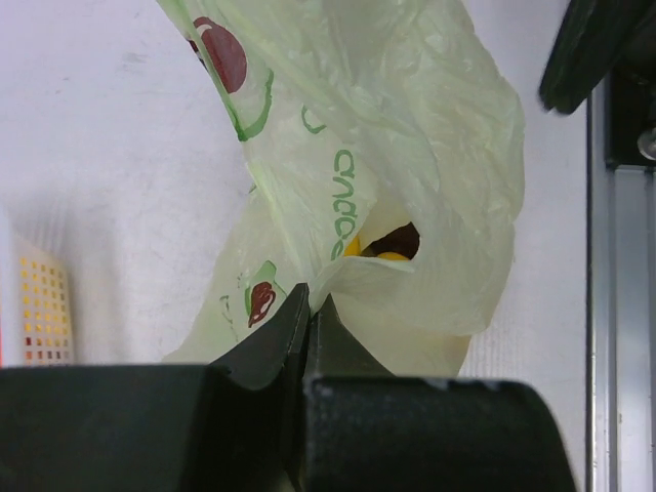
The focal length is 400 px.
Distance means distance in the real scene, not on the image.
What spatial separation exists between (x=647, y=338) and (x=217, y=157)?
0.398m

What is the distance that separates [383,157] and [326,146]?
2.2 centimetres

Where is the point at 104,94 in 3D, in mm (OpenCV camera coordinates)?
(-236, -166, 424)

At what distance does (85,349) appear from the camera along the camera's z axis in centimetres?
37.1

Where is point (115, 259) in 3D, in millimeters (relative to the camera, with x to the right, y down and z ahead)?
(-202, 9, 385)

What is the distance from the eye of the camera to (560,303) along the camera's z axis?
32.4 cm

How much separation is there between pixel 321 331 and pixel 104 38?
0.488 meters

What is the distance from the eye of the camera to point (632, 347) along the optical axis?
311 mm

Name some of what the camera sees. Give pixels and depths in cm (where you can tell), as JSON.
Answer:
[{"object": "yellow fake fruit", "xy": [396, 256]}, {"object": "bag", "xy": [420, 154], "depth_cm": 15.2}]

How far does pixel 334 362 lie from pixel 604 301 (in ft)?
1.074

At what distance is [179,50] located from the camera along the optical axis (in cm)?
42.1

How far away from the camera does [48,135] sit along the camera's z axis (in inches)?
16.66

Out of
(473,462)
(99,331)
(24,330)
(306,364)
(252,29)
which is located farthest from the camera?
(99,331)

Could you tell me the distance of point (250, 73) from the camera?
0.490ft

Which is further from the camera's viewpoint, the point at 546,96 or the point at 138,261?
the point at 138,261

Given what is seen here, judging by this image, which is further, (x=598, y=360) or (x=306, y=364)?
(x=598, y=360)

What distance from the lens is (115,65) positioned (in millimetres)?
429

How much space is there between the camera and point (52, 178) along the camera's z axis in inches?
16.22
